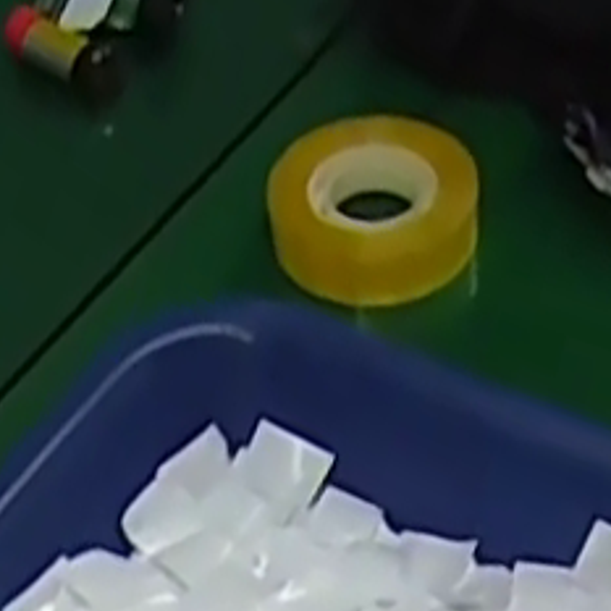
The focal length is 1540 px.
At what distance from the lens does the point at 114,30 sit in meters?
0.507

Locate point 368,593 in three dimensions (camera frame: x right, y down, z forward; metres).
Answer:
(0.014, 0.064, 0.339)

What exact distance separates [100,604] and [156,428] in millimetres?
48

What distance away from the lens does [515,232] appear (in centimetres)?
46.7

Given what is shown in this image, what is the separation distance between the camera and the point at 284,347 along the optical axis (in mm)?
368

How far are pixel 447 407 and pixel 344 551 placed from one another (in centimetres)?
4.1

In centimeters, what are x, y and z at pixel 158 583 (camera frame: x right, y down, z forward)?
(-3.3, 6.2, 34.1)

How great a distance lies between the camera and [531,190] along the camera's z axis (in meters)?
0.454

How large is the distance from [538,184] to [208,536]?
0.158m

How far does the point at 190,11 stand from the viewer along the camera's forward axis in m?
0.518

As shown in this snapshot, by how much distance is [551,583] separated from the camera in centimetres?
34.0

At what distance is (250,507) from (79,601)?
0.047m

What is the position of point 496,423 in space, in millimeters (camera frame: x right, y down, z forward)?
(44, 27, 352)

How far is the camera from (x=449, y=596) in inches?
13.31

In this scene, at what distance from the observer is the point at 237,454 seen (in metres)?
0.375

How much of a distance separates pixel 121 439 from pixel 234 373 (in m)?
0.032

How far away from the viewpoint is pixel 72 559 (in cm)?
34.7

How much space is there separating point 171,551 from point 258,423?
0.039 meters
